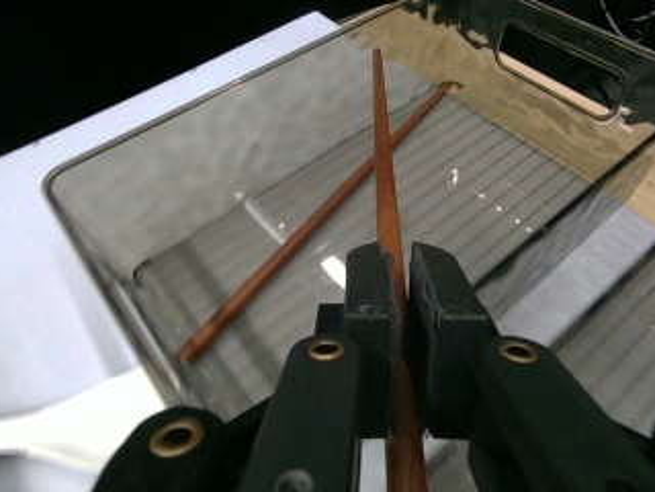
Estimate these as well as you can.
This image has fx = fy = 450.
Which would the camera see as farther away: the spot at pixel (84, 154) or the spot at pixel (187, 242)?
spot at pixel (187, 242)
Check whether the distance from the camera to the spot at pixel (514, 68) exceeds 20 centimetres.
yes
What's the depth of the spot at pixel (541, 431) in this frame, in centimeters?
5.2
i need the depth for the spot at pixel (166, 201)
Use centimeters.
23.8
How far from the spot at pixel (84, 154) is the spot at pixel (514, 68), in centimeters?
25.1
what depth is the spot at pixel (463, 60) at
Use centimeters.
30.0
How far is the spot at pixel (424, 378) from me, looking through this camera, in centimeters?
7.9
